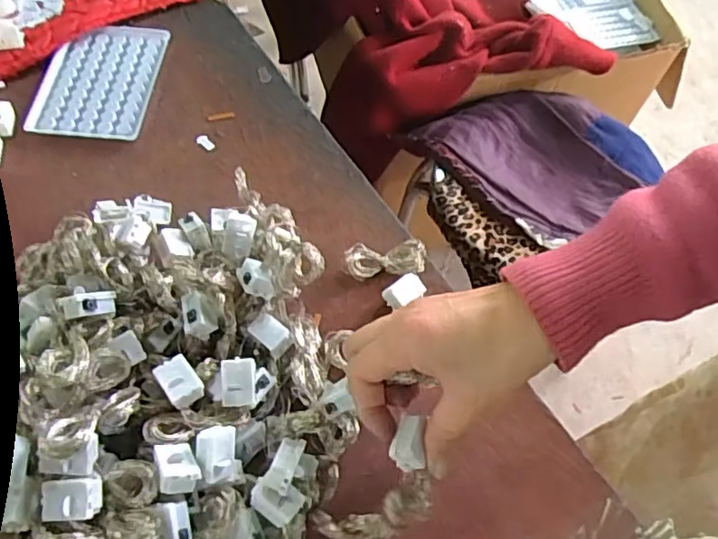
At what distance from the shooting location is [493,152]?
0.827 m

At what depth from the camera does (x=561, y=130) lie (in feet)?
2.753

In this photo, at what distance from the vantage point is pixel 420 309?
0.315 meters

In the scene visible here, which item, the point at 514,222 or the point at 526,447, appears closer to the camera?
the point at 526,447

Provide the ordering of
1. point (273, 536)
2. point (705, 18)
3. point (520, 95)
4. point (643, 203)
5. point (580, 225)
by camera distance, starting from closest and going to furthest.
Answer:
point (643, 203) < point (273, 536) < point (580, 225) < point (520, 95) < point (705, 18)

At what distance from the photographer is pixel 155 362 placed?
1.212 feet

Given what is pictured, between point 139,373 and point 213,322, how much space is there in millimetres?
52

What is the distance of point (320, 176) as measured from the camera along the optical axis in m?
0.496

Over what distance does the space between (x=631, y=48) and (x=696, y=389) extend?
622 mm

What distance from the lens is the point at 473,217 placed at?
0.779 m

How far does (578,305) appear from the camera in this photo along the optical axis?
29.3 centimetres

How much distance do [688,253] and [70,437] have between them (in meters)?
0.321

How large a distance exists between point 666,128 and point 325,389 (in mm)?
1392

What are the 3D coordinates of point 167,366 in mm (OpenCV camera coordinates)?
(-110, 56, 350)

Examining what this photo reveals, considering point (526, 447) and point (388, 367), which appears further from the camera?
point (526, 447)

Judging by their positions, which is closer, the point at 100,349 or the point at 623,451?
the point at 100,349

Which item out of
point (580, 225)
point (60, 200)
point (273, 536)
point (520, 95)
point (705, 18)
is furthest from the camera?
point (705, 18)

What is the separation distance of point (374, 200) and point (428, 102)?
17.31 inches

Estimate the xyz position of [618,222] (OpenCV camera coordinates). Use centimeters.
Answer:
(12.8, -2.3, 29.9)

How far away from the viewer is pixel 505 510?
374mm

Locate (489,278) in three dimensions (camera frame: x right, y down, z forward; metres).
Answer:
(0.162, 0.011, 0.754)

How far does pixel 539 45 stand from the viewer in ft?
2.750

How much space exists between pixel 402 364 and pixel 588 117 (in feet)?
2.141
